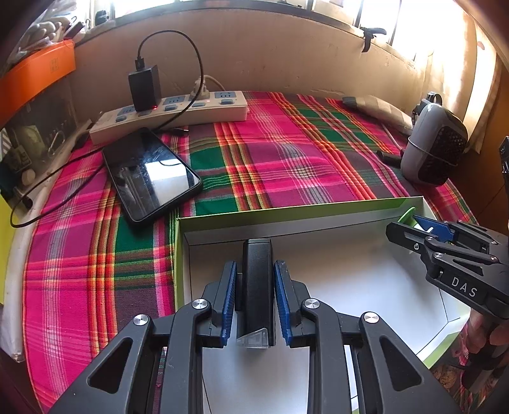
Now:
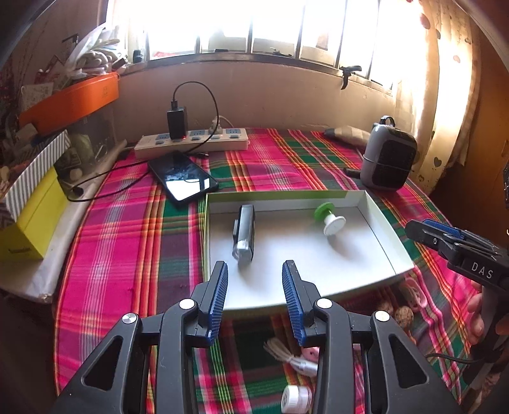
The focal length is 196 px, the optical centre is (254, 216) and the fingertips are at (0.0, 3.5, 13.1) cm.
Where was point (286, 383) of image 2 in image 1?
out of view
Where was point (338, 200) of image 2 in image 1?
[391, 211]
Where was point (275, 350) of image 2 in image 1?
out of view
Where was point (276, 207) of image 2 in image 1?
[304, 230]
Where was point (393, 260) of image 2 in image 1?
[448, 307]
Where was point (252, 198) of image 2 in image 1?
[262, 220]
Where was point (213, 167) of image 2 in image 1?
[195, 149]
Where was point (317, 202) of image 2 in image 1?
[368, 215]
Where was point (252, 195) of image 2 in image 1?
[262, 215]
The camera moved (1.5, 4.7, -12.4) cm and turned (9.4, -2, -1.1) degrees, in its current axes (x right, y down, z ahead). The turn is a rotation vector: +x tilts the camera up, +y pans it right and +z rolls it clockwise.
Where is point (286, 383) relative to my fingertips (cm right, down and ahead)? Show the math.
Same point in image 1: out of view, so can't triangulate
Depth by eye ≈ 12.5 cm
Right of the camera ≈ 2.8 cm
Down from the camera ≈ 14.7 cm
Offset = (right, down, depth) − fingertips = (2.8, 14.7, 12.5) − (0.0, 3.5, 13.1) = (2.8, 11.2, -0.6) cm
Would the fingertips close on that exact spot? no
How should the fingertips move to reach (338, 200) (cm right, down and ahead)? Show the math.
Same point in image 1: (391, 211)
Lens distortion: too large to triangulate
Depth by eye ≈ 28.2 cm
Right of the camera ≈ 12.8 cm
Down from the camera ≈ -2.4 cm
Offset = (right, down, depth) − fingertips = (12.8, -2.4, 28.2) − (0.0, 3.5, 13.1) = (12.8, -5.9, 15.1) cm
Would the fingertips close on that exact spot? no
